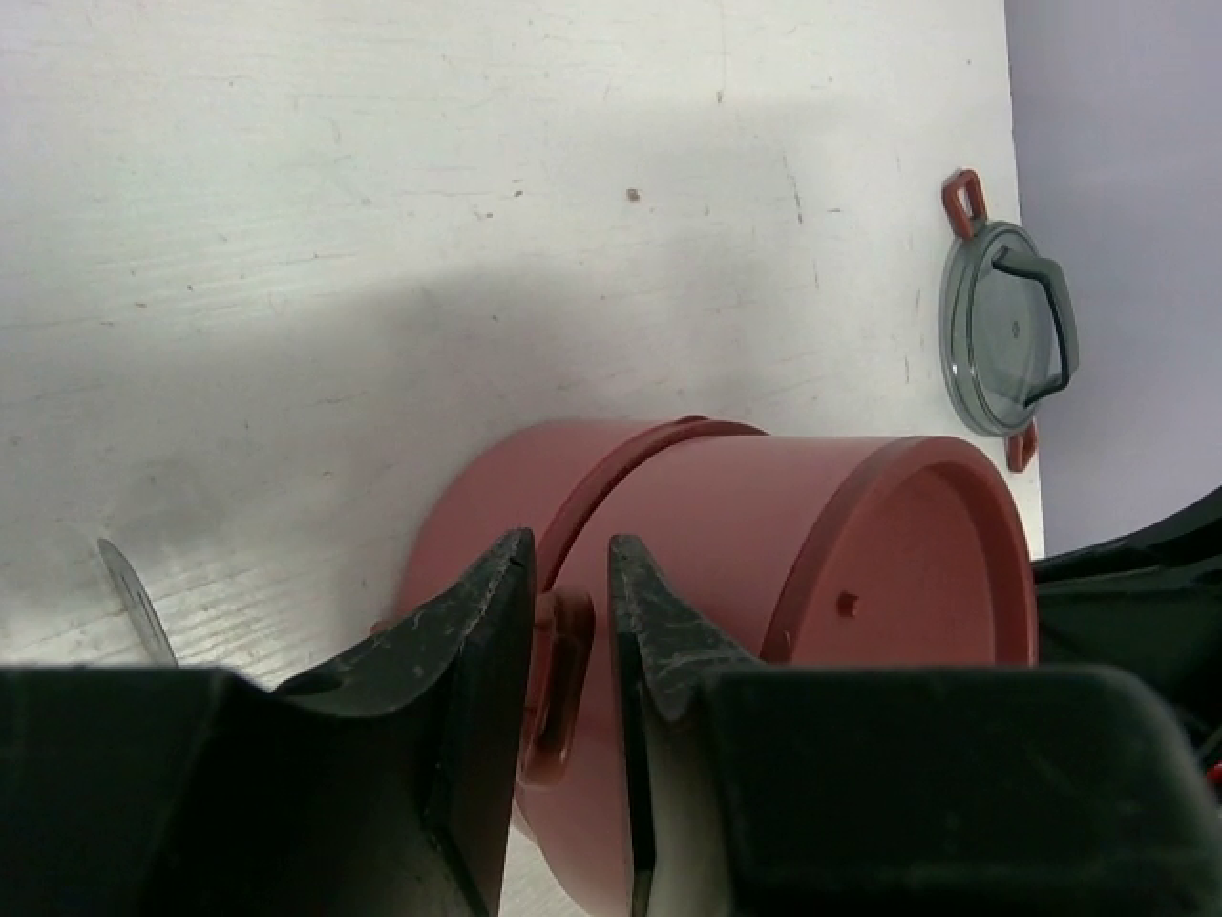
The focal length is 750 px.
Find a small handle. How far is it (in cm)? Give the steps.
Pixel: (961, 186)
Edge pixels: (957, 173), (971, 235)
Span in the image = √((971 - 957)² + (235 - 173)²) = 64 px
Actual span ≈ 3.9 cm
Depth = focal length × actual span / span in the image = 750 × 3.9 / 64 = 45.7 cm
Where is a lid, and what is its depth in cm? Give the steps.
Pixel: (1007, 319)
Edge pixels: (1009, 224), (1009, 434)
Span in the image = 434 - 224 = 210 px
Actual span ≈ 13.9 cm
Depth = focal length × actual span / span in the image = 750 × 13.9 / 210 = 49.6 cm
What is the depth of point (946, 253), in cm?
46.9
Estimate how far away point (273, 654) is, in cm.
21.5
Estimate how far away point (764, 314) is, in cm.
35.4
